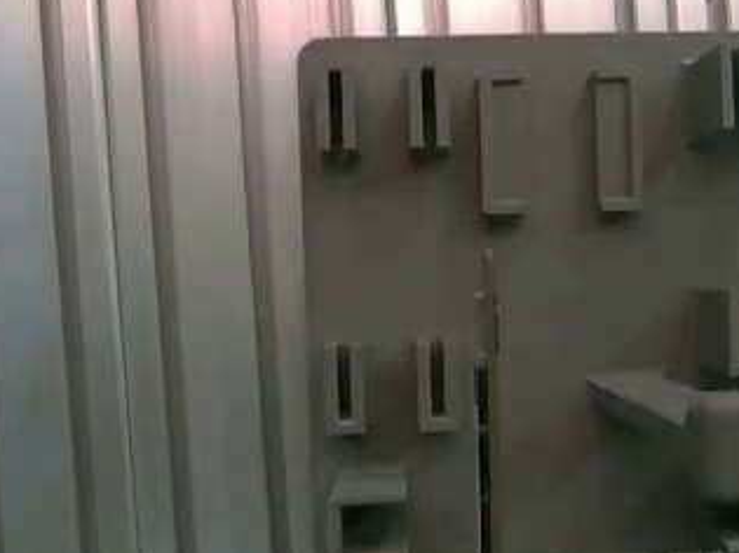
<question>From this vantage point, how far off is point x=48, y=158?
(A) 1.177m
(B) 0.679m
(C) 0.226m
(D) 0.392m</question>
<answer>(D) 0.392m</answer>
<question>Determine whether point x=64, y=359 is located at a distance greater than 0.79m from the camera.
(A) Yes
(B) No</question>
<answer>(B) No</answer>
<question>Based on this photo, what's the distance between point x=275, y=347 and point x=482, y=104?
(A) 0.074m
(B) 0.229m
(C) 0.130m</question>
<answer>(C) 0.130m</answer>
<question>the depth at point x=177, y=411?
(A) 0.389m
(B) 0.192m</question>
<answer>(A) 0.389m</answer>
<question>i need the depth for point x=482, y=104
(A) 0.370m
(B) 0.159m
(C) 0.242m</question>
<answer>(A) 0.370m</answer>
